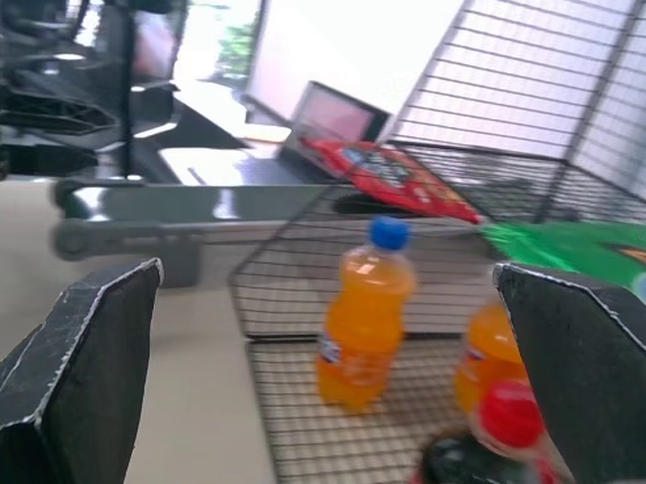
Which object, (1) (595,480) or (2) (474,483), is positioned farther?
(2) (474,483)

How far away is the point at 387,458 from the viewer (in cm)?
39.2

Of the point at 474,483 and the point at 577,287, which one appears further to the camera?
the point at 474,483

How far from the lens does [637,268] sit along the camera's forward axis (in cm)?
21.7

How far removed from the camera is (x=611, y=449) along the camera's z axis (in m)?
0.073

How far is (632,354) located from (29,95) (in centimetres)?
40.9

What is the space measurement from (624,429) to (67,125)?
402mm

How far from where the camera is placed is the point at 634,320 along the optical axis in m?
0.073

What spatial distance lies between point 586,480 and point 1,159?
39.3 centimetres

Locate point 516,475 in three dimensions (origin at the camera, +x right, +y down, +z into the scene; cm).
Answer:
(9.2, 11.1, 25.3)

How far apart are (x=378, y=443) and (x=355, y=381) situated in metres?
0.050

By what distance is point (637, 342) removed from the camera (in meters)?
0.069

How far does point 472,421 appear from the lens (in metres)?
0.267

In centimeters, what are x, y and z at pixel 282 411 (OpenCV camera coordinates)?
(-3.1, 13.2, 40.7)

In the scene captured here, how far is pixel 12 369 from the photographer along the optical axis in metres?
0.061

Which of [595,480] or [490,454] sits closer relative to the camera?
[595,480]

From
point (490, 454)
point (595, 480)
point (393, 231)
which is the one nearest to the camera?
point (595, 480)

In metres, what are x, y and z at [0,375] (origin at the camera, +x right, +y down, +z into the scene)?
(-0.039, 0.016, 0.061)

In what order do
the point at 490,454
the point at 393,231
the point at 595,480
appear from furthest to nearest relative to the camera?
1. the point at 393,231
2. the point at 490,454
3. the point at 595,480

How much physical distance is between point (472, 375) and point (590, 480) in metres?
0.375

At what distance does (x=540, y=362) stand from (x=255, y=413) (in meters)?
0.339

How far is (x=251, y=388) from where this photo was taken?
1.371ft

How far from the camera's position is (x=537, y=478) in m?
0.259
